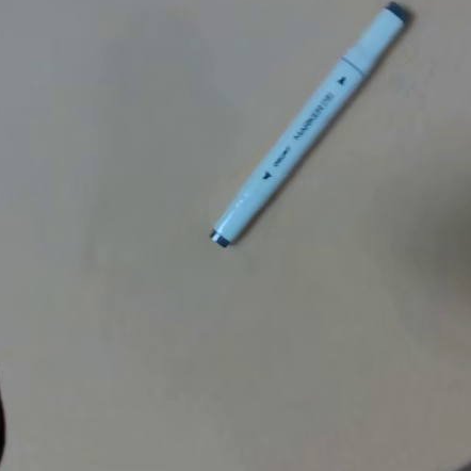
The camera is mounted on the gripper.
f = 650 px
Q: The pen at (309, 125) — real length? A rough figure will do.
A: 6 in
